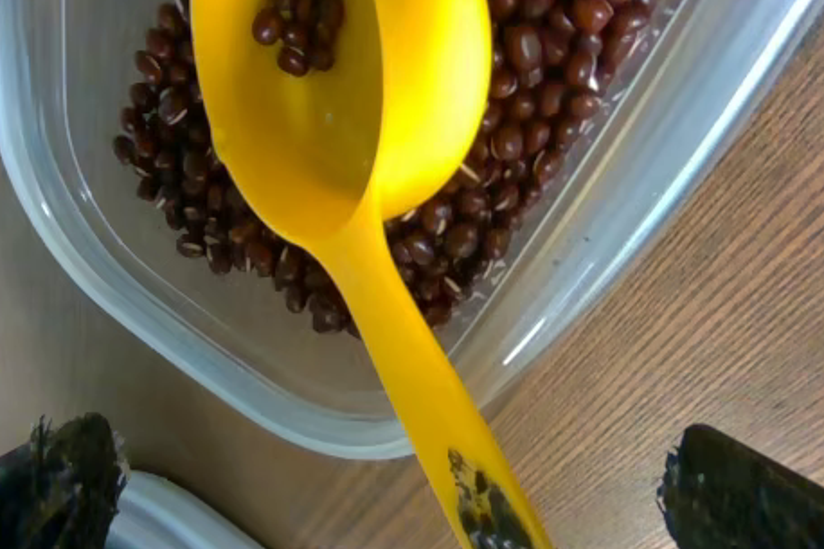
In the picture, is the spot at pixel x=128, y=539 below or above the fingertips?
Below

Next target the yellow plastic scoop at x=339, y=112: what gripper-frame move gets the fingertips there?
Left: 1.3 centimetres, up: 4.4 centimetres, forward: 4.9 centimetres

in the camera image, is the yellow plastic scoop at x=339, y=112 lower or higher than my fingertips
Higher

